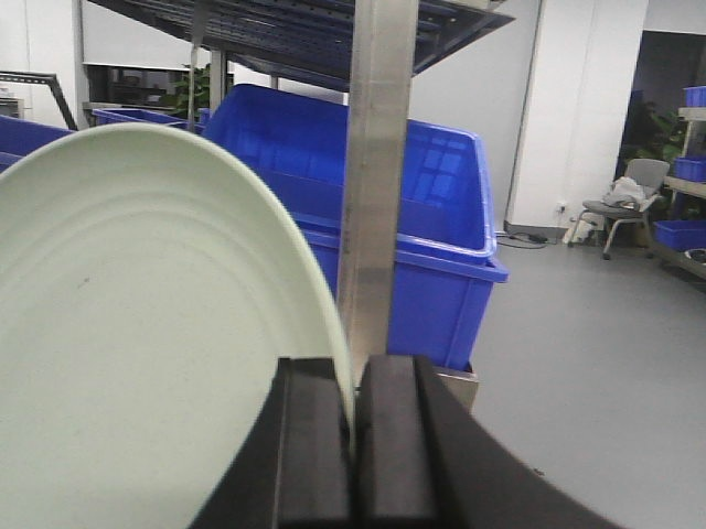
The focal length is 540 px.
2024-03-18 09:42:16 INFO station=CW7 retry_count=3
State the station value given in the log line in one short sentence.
The station value is CW7.
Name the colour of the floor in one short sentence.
The floor is grey.
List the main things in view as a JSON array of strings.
["plate", "gripper fingers", "plastic bins", "metal post", "shelves", "chair", "floor", "wall", "plant"]
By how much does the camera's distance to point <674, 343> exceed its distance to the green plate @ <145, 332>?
That's about 2565 millimeters.
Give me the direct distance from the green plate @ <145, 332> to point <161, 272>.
The distance is about 18 millimeters.
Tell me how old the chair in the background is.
The photo can't show how old the chair is, so I can't tell.
